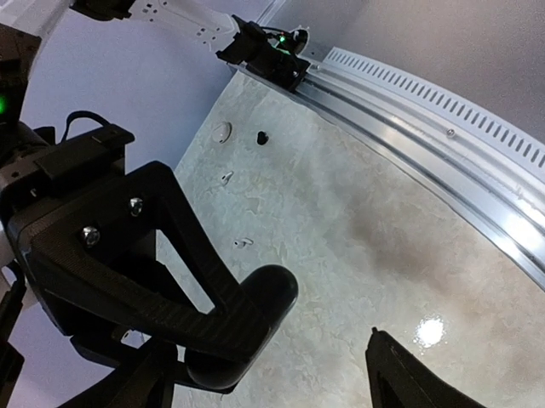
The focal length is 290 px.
the spot at 191,203 z-depth ... 65.9 centimetres
the spot at 347,20–the spot at 266,56 distance ... 17.4 centimetres
the spot at 444,325 z-depth ... 25.7 centimetres
range to the spot at 219,310 ... 8.6 centimetres
the spot at 391,126 distance from lens ... 36.5 centimetres
the spot at 266,56 distance to camera ... 51.0 centimetres
the spot at 326,187 distance from lens ... 41.5 centimetres
estimated depth of the spot at 347,20 ... 46.9 centimetres
